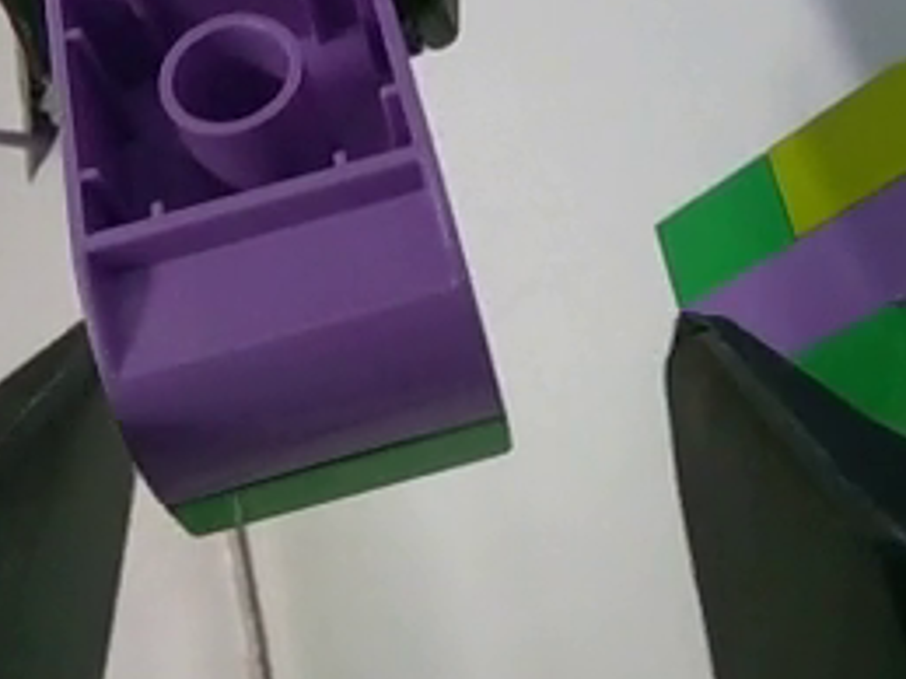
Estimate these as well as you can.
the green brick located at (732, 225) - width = 1.7 cm.
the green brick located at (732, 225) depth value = 26.7 cm.
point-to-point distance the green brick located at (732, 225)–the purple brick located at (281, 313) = 16.8 cm.
